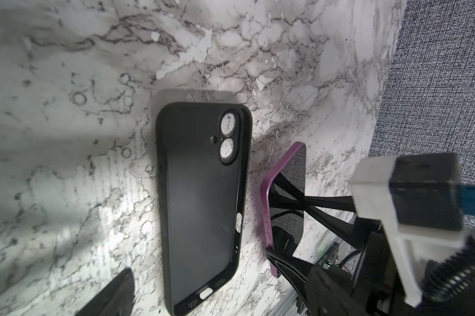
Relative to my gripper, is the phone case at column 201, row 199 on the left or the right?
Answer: left
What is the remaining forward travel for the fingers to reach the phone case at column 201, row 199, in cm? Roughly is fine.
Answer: 6
